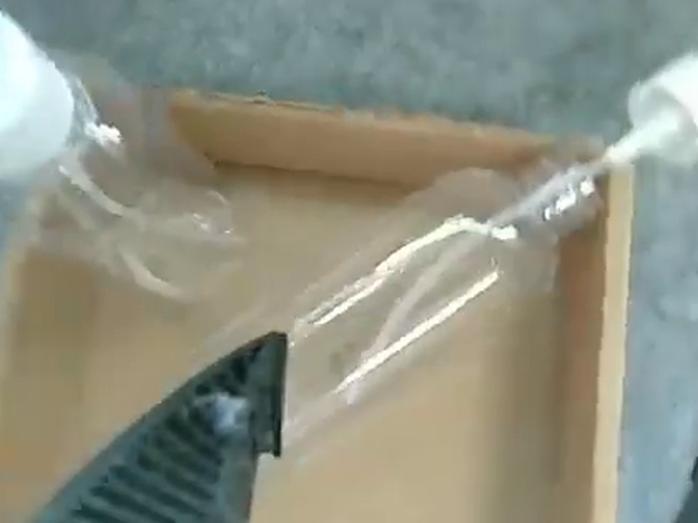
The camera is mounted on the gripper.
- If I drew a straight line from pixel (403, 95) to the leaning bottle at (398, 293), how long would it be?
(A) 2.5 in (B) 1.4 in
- A
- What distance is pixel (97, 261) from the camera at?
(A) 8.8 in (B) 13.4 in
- A
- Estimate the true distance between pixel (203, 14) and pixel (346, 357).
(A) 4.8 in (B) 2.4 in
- A
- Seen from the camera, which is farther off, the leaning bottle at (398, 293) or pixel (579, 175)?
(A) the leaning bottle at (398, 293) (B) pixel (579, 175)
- A
